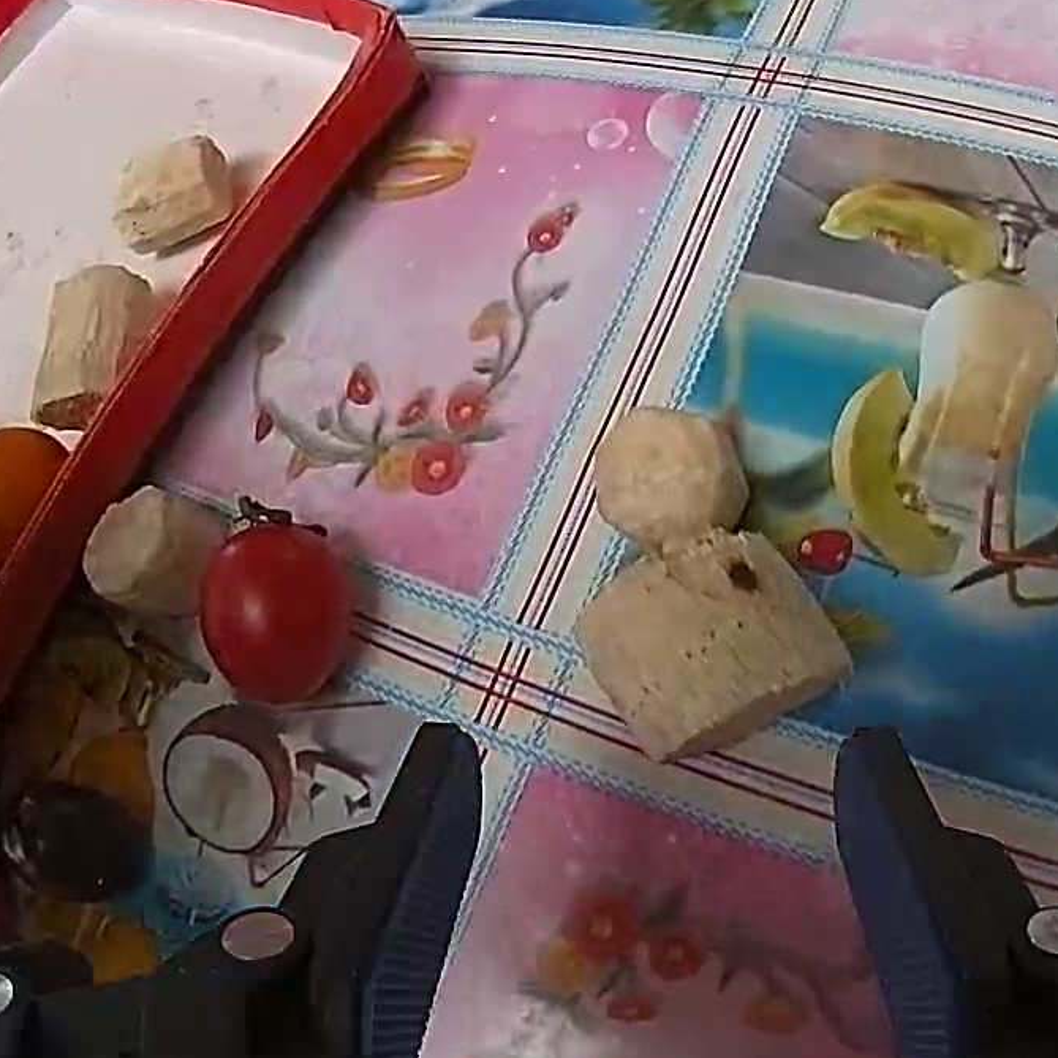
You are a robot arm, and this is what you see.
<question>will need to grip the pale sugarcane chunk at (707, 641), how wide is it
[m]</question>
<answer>0.034 metres.</answer>
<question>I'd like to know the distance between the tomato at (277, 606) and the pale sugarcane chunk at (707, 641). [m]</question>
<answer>0.078 metres.</answer>
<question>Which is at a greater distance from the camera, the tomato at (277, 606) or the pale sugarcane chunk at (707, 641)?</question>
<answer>The tomato.</answer>
